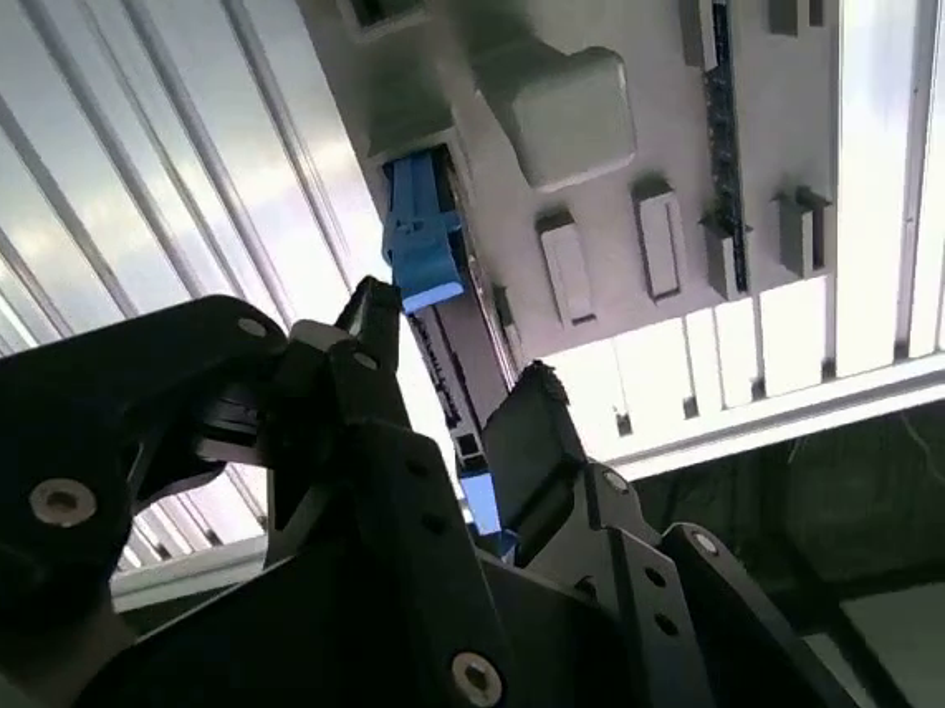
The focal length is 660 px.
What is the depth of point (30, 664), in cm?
5.8
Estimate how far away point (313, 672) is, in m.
0.066
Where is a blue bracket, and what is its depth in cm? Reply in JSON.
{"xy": [417, 248], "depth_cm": 17.9}
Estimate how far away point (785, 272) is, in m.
0.335
